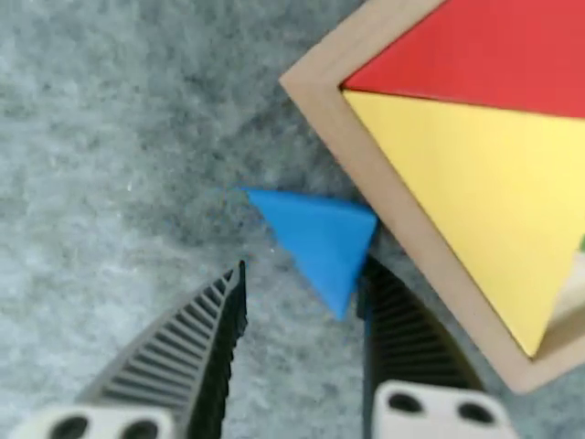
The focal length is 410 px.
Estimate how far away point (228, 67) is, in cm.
9.3
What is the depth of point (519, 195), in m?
0.098
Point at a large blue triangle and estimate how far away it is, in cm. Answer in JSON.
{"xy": [325, 232], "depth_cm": 10.4}
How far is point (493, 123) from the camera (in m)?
0.092
